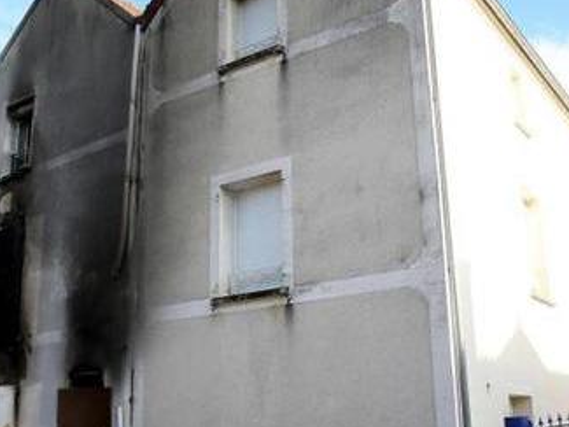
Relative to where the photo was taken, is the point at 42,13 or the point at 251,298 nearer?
the point at 251,298

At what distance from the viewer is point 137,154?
12846mm

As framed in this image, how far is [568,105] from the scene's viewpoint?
15391 millimetres

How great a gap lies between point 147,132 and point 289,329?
4667mm

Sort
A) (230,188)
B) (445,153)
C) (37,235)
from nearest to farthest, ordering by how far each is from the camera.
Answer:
(445,153), (230,188), (37,235)

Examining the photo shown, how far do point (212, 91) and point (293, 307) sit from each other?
3895 mm

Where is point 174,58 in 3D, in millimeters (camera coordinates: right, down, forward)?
(-1846, -2589, 12877)

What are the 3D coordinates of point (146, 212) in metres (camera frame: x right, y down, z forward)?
(-2.25, -0.01, 12.40)

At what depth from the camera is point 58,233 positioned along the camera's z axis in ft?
45.4

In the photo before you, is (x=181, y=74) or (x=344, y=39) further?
(x=181, y=74)

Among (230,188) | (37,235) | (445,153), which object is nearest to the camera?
(445,153)

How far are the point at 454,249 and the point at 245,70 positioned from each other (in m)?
4.45

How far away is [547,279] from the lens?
12.4 meters

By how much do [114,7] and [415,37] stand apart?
6758 millimetres

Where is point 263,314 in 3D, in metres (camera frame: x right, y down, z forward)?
(-0.29, 1.38, 10.42)

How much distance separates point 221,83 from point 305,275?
142 inches

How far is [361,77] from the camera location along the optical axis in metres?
10.4

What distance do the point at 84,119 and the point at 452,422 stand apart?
8925mm

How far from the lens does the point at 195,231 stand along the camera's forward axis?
1160cm

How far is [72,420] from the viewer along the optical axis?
40.2 ft

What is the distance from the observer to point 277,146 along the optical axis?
1097 centimetres

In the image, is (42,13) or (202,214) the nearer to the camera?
(202,214)

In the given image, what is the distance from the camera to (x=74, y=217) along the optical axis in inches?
538
